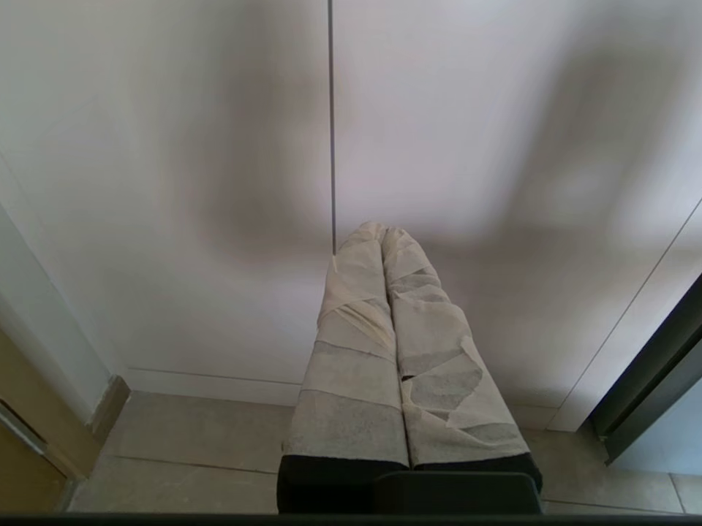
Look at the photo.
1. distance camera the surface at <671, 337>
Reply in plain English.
The z-distance from the camera to the surface at <671, 337> is 81 cm.
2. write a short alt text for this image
a taped gripper in front of plain white panels with soft shadows on them.
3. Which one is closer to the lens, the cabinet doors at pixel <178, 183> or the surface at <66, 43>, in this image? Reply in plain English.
Between the cabinet doors at pixel <178, 183> and the surface at <66, 43>, the lens is nearest to the surface at <66, 43>.
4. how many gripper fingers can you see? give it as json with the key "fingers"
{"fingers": 2}
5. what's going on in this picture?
a gripper with its two fingers wrapped in pale tape is pointing at some white panels above a tiled floor.
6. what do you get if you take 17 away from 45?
taking 17 away from 45 leaves 28.
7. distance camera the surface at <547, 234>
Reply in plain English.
The distance from the camera to the surface at <547, 234> is 68 cm.
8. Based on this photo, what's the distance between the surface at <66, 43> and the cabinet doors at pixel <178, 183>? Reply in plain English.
The surface at <66, 43> and the cabinet doors at pixel <178, 183> are 20 cm apart.
